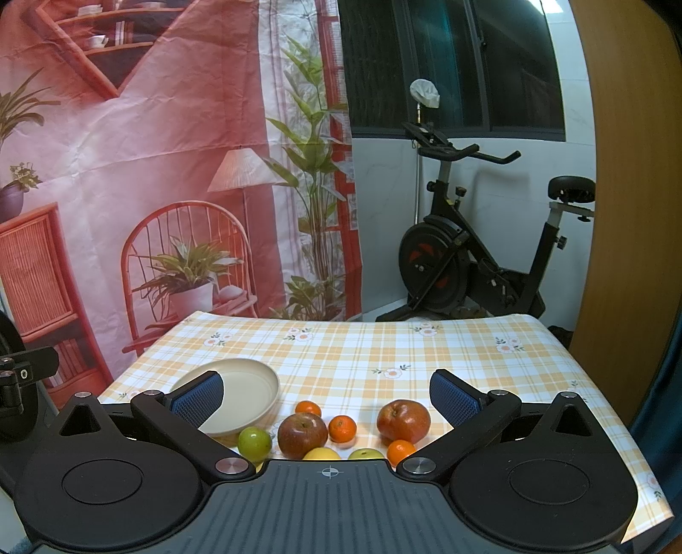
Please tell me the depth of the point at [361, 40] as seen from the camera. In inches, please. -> Approximately 58.0 in.
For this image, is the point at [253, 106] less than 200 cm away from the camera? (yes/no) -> yes
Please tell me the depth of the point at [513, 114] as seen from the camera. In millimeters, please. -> Somewhere near 1247 mm.
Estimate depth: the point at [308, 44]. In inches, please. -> 35.1 in.
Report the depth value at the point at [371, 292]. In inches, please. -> Its depth is about 71.5 in.
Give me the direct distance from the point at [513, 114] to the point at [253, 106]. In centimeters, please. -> Around 132.6 cm.
